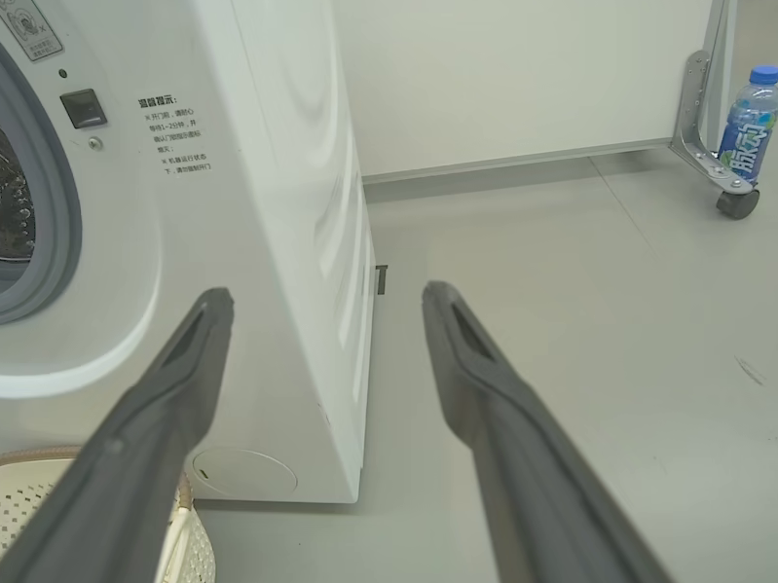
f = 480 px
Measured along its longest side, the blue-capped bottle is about 7 inches.
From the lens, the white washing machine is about 12 inches away.
